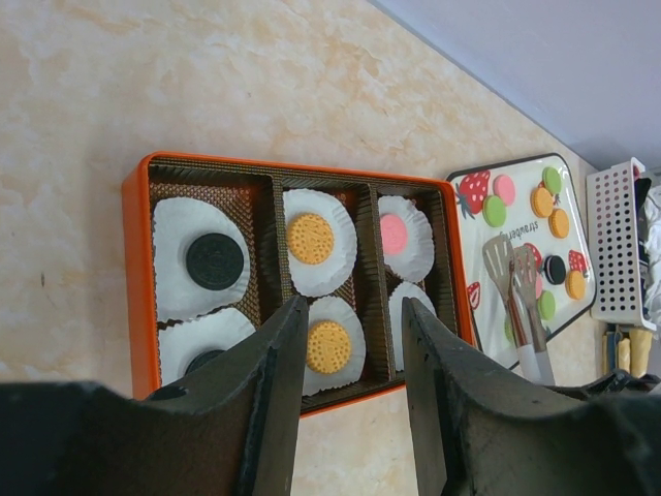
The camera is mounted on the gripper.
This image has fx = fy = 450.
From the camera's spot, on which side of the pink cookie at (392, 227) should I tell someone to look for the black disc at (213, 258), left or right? Left.
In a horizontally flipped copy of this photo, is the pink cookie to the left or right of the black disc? Left.
